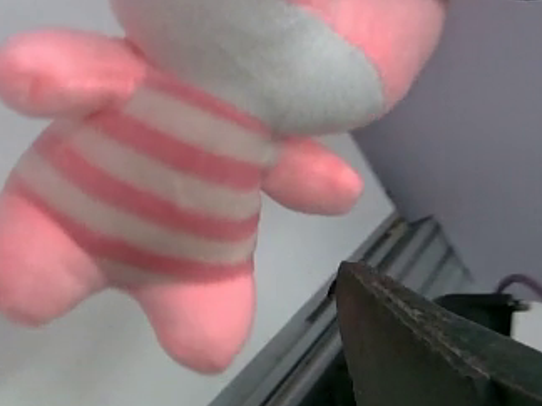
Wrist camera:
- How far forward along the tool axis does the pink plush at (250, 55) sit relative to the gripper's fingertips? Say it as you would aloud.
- Six centimetres
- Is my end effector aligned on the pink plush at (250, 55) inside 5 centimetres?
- Yep
